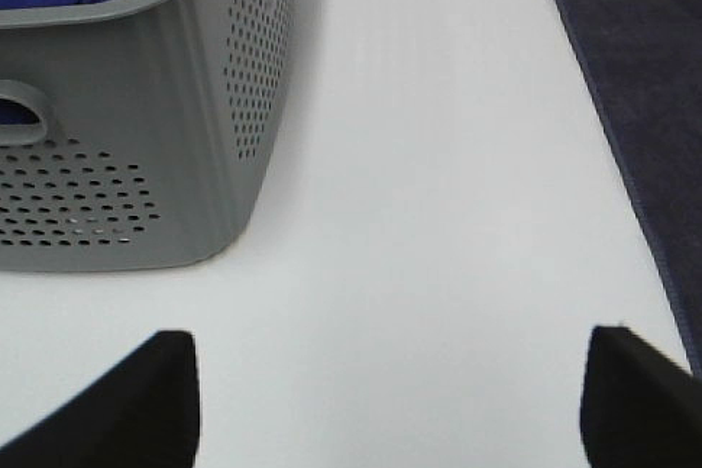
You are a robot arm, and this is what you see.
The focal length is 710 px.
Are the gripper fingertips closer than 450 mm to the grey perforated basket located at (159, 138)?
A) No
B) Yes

B

